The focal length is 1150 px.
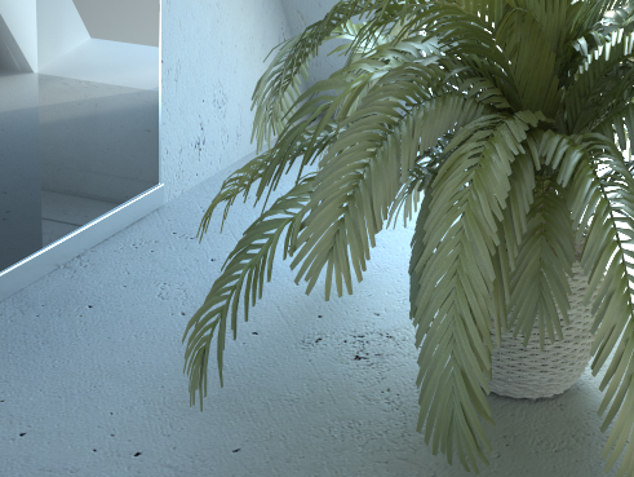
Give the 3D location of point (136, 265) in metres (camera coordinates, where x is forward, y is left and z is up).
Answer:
(2.53, 0.39, -0.06)

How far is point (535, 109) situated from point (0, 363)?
104 cm

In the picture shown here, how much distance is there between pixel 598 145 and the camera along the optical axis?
5.56ft

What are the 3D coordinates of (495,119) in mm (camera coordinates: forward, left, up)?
(1825, -287, 191)

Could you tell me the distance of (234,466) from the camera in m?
1.81

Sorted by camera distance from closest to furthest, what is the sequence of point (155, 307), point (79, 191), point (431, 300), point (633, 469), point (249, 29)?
point (633, 469)
point (431, 300)
point (155, 307)
point (79, 191)
point (249, 29)

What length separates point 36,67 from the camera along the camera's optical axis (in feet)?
7.52

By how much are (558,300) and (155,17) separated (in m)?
1.36

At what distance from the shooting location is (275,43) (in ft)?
11.0

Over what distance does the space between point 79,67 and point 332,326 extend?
77 cm

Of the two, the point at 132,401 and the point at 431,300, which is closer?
the point at 431,300

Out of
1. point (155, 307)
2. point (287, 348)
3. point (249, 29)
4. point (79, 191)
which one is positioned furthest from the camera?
point (249, 29)

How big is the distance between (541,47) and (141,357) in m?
0.92

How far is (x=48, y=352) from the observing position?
7.02ft

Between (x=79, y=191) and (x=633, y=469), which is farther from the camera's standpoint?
(x=79, y=191)

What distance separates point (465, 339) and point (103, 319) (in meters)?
0.92

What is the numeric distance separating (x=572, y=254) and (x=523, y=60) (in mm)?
328

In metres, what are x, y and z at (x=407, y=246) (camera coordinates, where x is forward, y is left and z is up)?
(2.70, -0.21, -0.02)

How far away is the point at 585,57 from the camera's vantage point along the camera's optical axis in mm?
1877

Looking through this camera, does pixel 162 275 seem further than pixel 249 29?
No

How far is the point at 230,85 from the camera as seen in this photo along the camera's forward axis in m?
3.13

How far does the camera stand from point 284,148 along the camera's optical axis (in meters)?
1.81

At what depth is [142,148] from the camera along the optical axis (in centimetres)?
275
